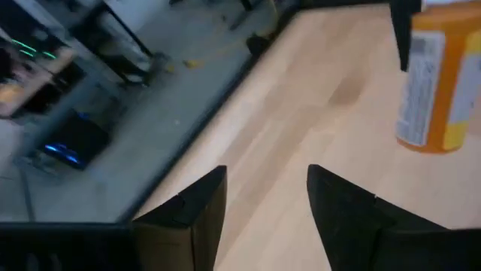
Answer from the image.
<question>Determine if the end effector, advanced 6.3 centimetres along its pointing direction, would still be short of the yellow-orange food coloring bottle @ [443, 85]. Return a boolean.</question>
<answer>false</answer>
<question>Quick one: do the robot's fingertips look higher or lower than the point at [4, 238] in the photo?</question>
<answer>higher</answer>
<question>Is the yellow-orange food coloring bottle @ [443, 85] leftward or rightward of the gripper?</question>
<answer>right</answer>
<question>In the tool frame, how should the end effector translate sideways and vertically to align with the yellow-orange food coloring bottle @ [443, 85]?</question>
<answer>9.3 centimetres to the right, 3.9 centimetres up</answer>
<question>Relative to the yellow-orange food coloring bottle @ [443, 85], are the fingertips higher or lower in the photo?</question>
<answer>lower</answer>
